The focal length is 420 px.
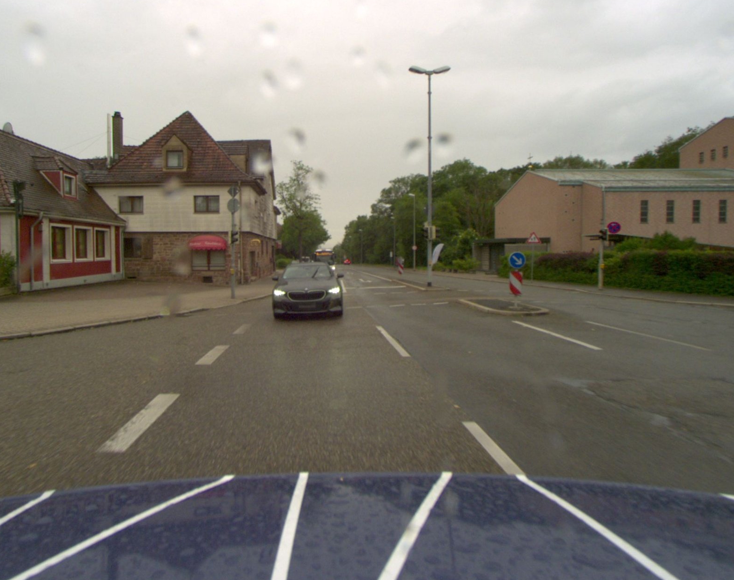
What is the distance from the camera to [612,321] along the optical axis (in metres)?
12.2

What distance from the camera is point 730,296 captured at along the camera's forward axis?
18.5 m

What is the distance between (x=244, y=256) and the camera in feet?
81.3

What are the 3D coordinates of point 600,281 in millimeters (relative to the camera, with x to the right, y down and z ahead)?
(12265, -553, 25160)

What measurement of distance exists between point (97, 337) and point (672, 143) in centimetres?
8354

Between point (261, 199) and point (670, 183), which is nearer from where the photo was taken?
point (261, 199)

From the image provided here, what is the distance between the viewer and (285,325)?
10.6 meters

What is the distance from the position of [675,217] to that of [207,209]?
45.2 m

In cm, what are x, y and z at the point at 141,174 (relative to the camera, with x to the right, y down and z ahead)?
(-1382, -699, 2355)

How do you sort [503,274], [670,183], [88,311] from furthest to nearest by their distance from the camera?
[670,183]
[503,274]
[88,311]

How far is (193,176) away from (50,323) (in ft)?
52.0

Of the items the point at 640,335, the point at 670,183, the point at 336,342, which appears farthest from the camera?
the point at 670,183

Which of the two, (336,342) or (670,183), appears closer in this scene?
(336,342)

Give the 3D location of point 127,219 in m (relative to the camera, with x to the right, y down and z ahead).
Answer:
(-14.52, -4.18, 23.35)

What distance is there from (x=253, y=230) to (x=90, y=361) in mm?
19200

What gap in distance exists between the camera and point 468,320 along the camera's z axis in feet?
38.1

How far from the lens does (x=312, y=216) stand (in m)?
43.9

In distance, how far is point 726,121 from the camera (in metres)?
56.0

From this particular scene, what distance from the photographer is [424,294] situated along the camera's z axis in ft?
63.8

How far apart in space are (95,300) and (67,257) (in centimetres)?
561

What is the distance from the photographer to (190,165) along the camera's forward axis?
24467mm

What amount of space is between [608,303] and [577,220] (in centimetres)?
3386

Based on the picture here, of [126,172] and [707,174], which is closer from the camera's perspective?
[126,172]
